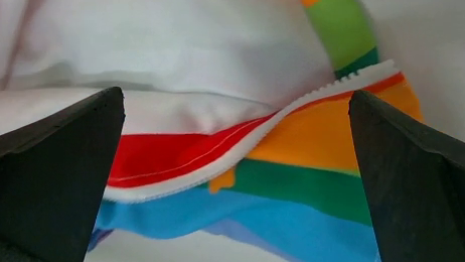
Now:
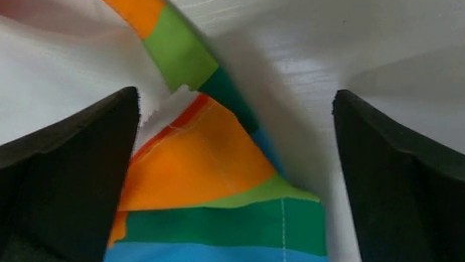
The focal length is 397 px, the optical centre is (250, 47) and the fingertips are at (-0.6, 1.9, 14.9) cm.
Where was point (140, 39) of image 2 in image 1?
[303, 5]
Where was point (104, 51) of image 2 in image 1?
[263, 7]
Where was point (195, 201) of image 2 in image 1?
[324, 164]
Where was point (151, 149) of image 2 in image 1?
[310, 107]
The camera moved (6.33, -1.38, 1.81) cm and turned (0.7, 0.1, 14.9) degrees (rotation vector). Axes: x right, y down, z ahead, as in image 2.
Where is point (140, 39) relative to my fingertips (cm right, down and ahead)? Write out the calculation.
In image 1: (303, 5)
Lens distortion: small
Without the rotation = (303, 5) rotated by (-0.7, -0.1, -14.9) degrees = (290, -2)
Disparity in x = 290 − 140 = 150 px
Pixels from centre = 290 − 250 = 40 px
Depth = (focal length × move right − pixels from centre × move ahead) / disparity = (397 × 6.33 − 40 × 1.81) / 150 = (2513.01 − 72.4) / 150 = 2440.61 / 150 = 16.3 cm
Right of the camera = (x − centre x) × depth / focal length = (140 − 250) × 16.3 / 397 = -4.5 cm
Down from the camera = (y − centre y) × depth / focal length = (39 − 47) × 16.3 / 397 = -0.3 cm
Offset = (right, down, depth) − fingertips = (-4.5, -0.3, 16.3) − (-0.6, 1.9, 14.9) = (-3.9, -2.2, 1.4) cm
Would the fingertips close on that exact spot? no
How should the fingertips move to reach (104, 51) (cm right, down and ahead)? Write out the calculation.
In image 1: (263, 7)
Lens distortion: small
Without the rotation = (263, 7) rotated by (-0.7, -0.1, -14.9) degrees = (252, 10)
Disparity in x = 252 − 104 = 148 px
Pixels from centre = 252 − 250 = 2 px
Depth = (focal length × move right − pixels from centre × move ahead) / disparity = (397 × 6.33 − 2 × 1.81) / 148 = (2513.01 − 3.62) / 148 = 2509.39 / 148 = 17.0 cm
Right of the camera = (x − centre x) × depth / focal length = (104 − 250) × 17.0 / 397 = -6.3 cm
Down from the camera = (y − centre y) × depth / focal length = (51 − 47) × 17.0 / 397 = 0.2 cm
Offset = (right, down, depth) − fingertips = (-6.3, 0.2, 17.0) − (-0.6, 1.9, 14.9) = (-5.7, -1.7, 2.1) cm
Would the fingertips close on that exact spot? no
